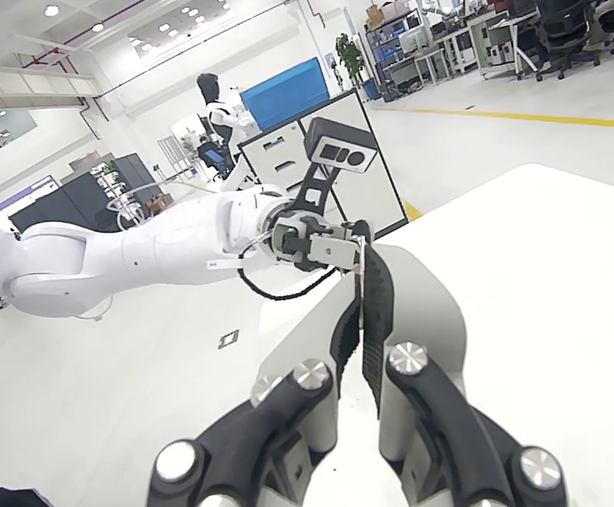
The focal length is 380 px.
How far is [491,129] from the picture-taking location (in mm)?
3258

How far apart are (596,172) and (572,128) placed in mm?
806

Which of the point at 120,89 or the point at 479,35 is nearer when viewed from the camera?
the point at 479,35

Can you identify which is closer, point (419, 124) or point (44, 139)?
point (419, 124)

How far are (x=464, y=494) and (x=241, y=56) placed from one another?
291.76 inches

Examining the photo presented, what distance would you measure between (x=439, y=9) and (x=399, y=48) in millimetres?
801

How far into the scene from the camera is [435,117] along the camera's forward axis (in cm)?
462.8

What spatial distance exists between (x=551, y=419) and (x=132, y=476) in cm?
201.8

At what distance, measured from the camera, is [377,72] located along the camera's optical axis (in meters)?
6.07

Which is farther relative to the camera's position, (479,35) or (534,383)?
(479,35)

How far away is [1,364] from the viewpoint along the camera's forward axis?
4.12 m

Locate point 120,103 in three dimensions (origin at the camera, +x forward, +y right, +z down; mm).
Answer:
(6454, -3108, -2537)

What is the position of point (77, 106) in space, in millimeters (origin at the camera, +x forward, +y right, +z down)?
(6280, -3756, -2410)

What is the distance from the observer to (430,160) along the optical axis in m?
3.39

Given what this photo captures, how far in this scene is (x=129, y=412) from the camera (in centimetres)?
224.2

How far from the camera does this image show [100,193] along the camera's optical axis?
18.610 ft

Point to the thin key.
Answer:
[362, 289]

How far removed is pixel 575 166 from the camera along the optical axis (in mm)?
2018
